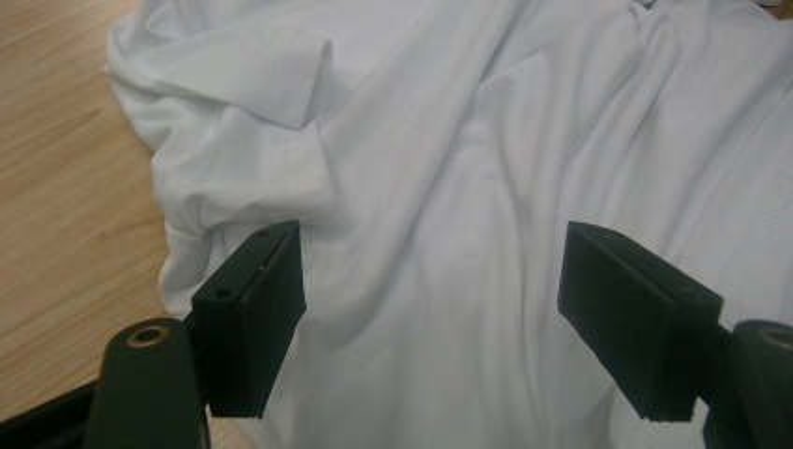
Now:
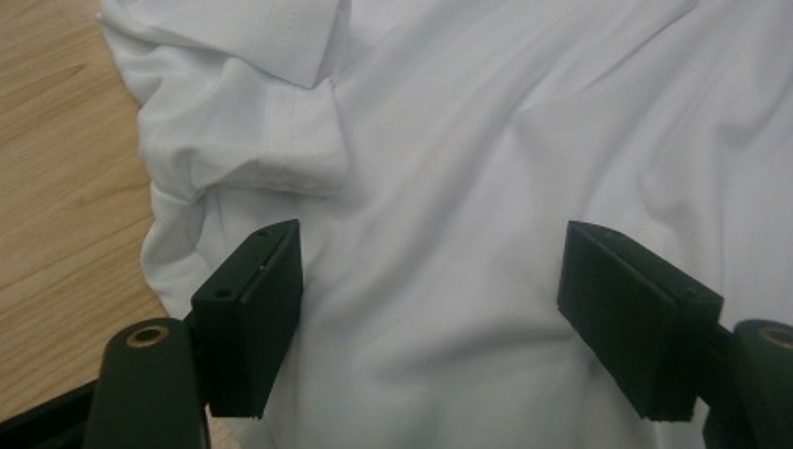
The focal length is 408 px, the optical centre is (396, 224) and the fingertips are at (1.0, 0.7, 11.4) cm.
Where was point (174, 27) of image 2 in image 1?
[177, 80]
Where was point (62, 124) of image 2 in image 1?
[81, 166]
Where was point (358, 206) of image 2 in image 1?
[346, 233]
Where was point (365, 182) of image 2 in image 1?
[351, 212]
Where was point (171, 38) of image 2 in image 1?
[174, 90]
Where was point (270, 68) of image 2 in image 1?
[263, 113]
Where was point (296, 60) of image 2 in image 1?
[286, 106]
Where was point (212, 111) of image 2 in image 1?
[215, 155]
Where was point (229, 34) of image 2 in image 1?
[226, 86]
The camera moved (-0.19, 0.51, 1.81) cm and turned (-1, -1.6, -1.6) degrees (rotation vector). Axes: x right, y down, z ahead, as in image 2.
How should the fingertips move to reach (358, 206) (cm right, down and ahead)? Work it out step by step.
Same point in image 1: (346, 233)
Lens distortion: small
Corrected for the turn = (346, 233) rotated by (1, 1.6, 1.6) degrees = (357, 225)
Parallax in y = 225 - 206 = 19 px
Pixels from centre = 225 - 224 = 1 px
Depth = (focal length * move down - pixels from centre * move ahead) / parallax = (408 * 0.51 - 1 * 1.81) / 19 = (208.08 - 1.81) / 19 = 206.27 / 19 = 10.9 cm
Right of the camera = (x - centre x) * depth / focal length = (358 - 396) * 10.9 / 408 = -1.0 cm
Down from the camera = (y - centre y) * depth / focal length = (206 - 224) * 10.9 / 408 = -0.5 cm
Offset = (right, down, depth) - fingertips = (-1.0, -0.5, 10.9) - (1.0, 0.7, 11.4) = (-2.0, -1.2, -0.5) cm
Between the fingers? maybe
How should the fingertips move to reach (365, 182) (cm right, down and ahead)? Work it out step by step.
Same point in image 1: (351, 212)
Lens distortion: small
Corrected for the turn = (351, 212) rotated by (1, 1.6, 1.6) degrees = (363, 204)
Parallax in y = 204 - 182 = 22 px
Pixels from centre = 204 - 224 = -20 px
Depth = (focal length * move down - pixels from centre * move ahead) / parallax = (408 * 0.51 - (-20) * 1.81) / 22 = (208.08 - (-36.2)) / 22 = 244.28 / 22 = 11.1 cm
Right of the camera = (x - centre x) * depth / focal length = (365 - 396) * 11.1 / 408 = -0.8 cm
Down from the camera = (y - centre y) * depth / focal length = (182 - 224) * 11.1 / 408 = -1.1 cm
Offset = (right, down, depth) - fingertips = (-0.8, -1.1, 11.1) - (1.0, 0.7, 11.4) = (-1.8, -1.8, -0.3) cm
Between the fingers? no
